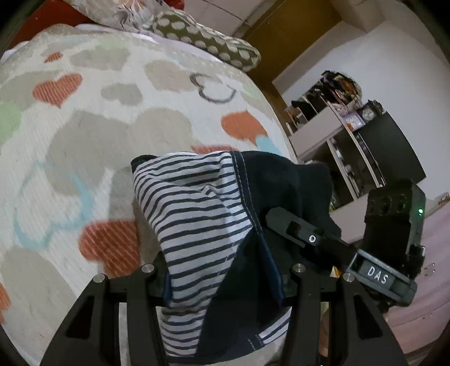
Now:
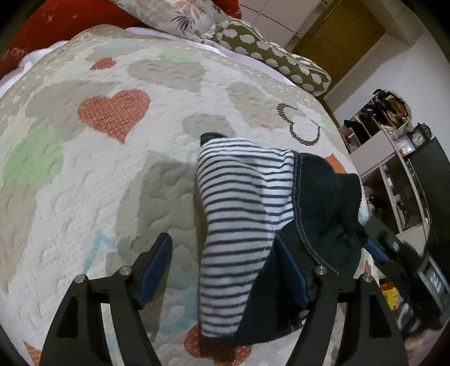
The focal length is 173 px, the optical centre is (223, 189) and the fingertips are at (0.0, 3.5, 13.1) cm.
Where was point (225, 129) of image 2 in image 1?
[134, 94]
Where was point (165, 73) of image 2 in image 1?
[97, 59]
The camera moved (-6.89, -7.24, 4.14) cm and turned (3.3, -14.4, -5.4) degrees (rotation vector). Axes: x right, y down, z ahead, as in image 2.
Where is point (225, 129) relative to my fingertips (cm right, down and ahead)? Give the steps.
In image 1: (134, 94)
Lens distortion: too large to triangulate
Depth by eye ≈ 20.5 cm
Right of the camera ≈ 0.3 cm
Down from the camera ≈ -7.3 cm
Offset = (right, down, depth) - fingertips = (0.3, -7.3, 20.5) - (0.0, 3.5, 13.1) = (0.3, -10.8, 7.4) cm
Between the fingers? no
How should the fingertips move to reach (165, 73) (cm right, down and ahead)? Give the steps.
In image 1: (97, 59)
Lens distortion: too large to triangulate
Depth by eye ≈ 21.2 cm
Right of the camera ≈ -9.0 cm
Down from the camera ≈ -17.9 cm
Offset = (right, down, depth) - fingertips = (-9.0, -17.9, 21.2) - (0.0, 3.5, 13.1) = (-9.0, -21.4, 8.1) cm
Between the fingers? no
